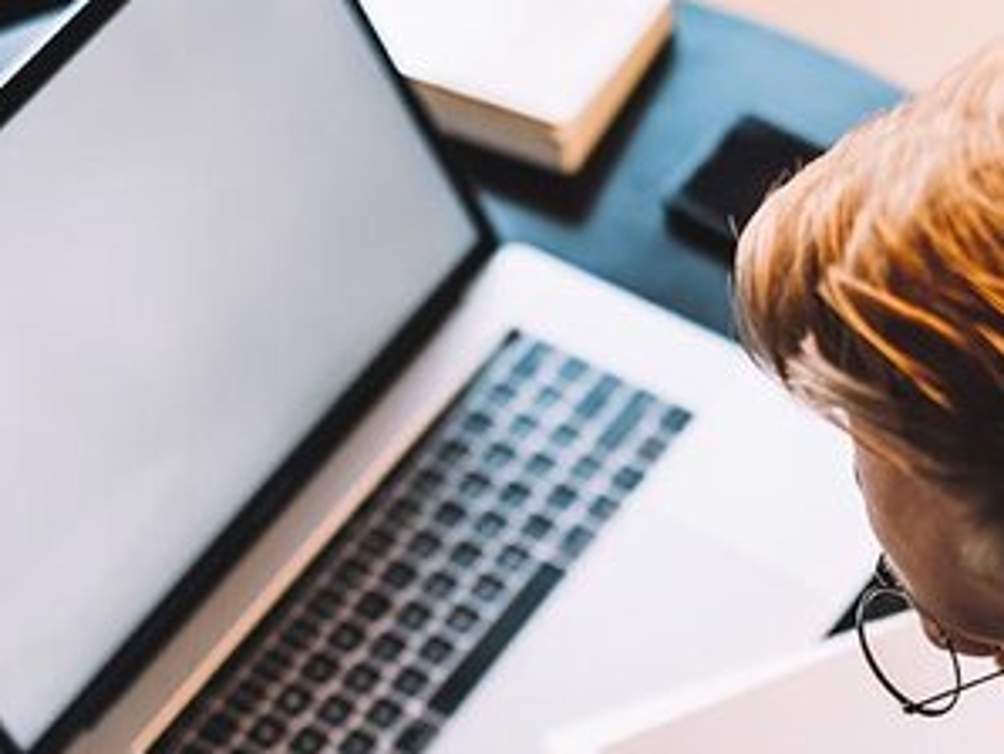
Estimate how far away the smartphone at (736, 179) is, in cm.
114.8
